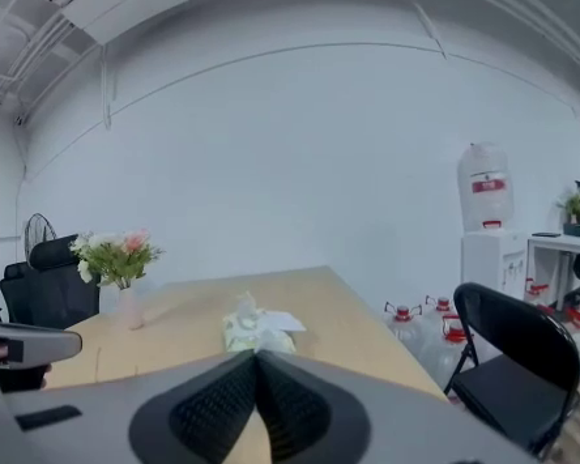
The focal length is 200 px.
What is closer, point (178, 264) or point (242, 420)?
point (242, 420)

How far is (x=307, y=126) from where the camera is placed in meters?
1.04

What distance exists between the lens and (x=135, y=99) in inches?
42.34

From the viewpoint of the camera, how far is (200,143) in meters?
1.05

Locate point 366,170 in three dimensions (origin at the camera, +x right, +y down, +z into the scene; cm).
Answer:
(40.6, -32.7, 102.4)

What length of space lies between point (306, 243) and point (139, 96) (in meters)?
1.60

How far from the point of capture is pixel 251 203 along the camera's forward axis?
3.403 feet

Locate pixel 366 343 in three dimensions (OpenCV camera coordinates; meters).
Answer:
(0.142, 0.194, 0.314)

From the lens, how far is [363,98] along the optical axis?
102.9cm

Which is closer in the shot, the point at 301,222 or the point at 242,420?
the point at 242,420

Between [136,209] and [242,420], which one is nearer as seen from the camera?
[242,420]

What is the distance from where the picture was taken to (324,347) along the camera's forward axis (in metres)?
0.32

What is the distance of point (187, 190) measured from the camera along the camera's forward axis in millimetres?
1049

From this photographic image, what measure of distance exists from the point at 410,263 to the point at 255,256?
85.5 cm

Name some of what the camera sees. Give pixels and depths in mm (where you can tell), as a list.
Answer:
- black folding chair (511, 341)
- pack (255, 333): 279 mm

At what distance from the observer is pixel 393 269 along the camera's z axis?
101.6cm

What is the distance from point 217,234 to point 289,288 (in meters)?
0.55

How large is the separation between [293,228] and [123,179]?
1.20 meters
